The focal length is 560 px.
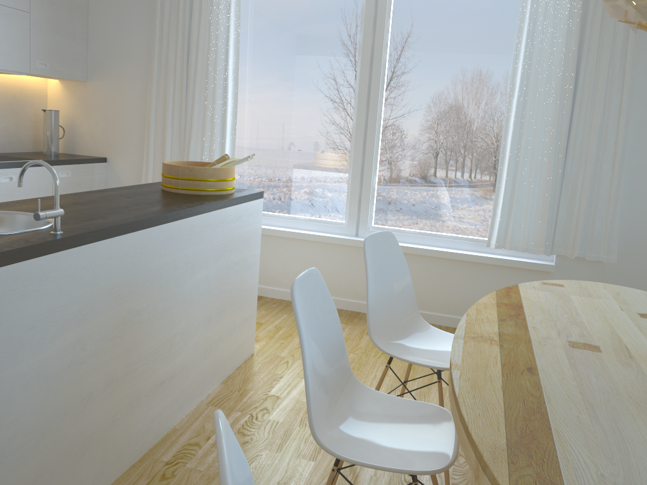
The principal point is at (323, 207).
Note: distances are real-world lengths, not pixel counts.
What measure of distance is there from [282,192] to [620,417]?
3.24m

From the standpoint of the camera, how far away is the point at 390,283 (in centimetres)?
244

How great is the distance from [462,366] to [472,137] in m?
2.62

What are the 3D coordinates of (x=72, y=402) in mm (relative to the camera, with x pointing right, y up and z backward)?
(-790, -615, -1758)

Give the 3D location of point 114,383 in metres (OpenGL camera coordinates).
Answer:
(-0.73, -0.62, -1.97)

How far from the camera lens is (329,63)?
4.07 metres

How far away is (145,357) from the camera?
2138mm

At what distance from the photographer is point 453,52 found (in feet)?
12.6

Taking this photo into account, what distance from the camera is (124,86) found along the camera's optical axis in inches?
176

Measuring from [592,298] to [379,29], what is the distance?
2.42 meters

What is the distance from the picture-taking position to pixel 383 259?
243cm

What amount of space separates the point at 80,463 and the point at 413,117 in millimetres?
2957

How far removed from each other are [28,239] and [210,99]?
2733 mm

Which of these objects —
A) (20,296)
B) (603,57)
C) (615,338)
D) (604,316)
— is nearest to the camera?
(20,296)

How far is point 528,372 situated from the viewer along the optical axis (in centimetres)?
147

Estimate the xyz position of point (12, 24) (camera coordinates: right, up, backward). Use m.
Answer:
(-2.11, 1.24, -3.79)

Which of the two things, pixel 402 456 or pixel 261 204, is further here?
pixel 261 204

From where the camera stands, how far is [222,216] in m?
2.65

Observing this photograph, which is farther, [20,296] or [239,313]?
[239,313]

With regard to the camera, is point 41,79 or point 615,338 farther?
point 41,79

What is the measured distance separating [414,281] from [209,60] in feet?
7.21

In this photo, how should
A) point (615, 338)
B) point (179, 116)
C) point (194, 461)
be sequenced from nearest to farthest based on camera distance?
1. point (615, 338)
2. point (194, 461)
3. point (179, 116)

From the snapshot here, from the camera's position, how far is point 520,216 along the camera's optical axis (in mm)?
3638
